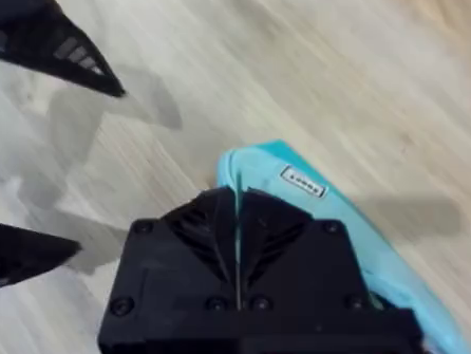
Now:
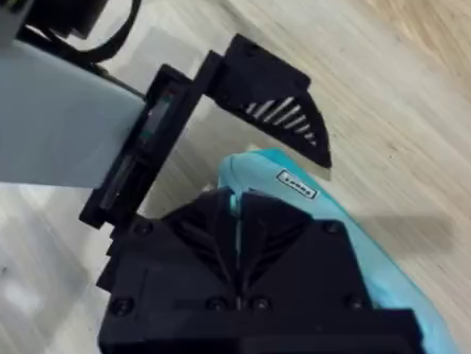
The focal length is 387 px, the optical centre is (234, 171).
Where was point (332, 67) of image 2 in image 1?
[340, 49]
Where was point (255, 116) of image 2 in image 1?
moved
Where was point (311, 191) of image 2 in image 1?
[318, 189]
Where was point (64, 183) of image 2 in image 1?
moved
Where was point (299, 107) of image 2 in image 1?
moved
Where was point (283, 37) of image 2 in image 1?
[287, 15]
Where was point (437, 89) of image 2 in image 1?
[457, 74]
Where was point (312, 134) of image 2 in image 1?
moved
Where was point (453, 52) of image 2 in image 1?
out of view
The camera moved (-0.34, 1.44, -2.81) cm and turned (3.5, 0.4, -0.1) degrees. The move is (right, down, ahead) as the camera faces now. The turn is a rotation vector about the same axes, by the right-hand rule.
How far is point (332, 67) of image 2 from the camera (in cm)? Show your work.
Same point in image 1: (340, 49)
Lens distortion: small
Corrected for the turn = (340, 49) rotated by (-3.5, -0.4, 0.1) degrees = (336, 75)
Disparity in y = 75 - 67 = 8 px, too small to triangulate
Estimated depth ≈ 35.8 cm
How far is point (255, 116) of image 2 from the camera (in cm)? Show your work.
Same point in image 1: it moved, so can't triangulate
Estimated depth ≈ 23.9 cm
